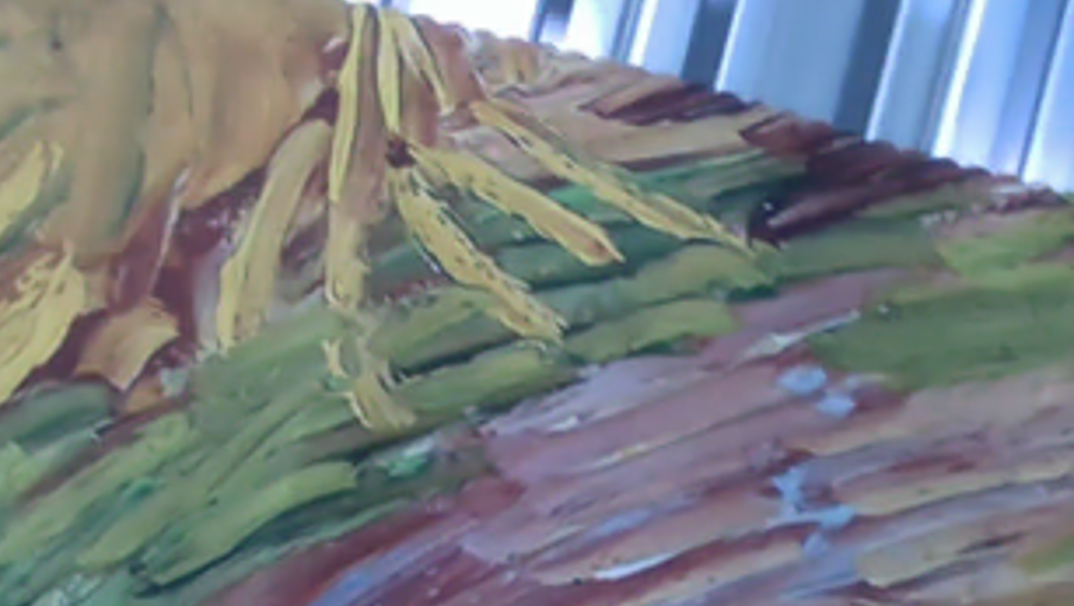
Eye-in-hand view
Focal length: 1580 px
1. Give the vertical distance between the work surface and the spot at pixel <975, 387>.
Its height is 0.0 cm.
